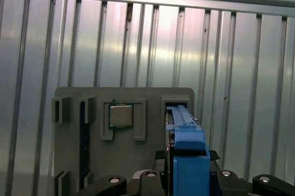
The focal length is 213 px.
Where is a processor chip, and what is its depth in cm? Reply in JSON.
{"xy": [123, 115], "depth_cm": 30.6}
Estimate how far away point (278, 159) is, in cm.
32.2
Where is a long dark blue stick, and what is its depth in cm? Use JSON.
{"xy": [83, 139], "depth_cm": 29.7}
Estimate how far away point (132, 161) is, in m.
0.31
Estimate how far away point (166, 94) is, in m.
0.32
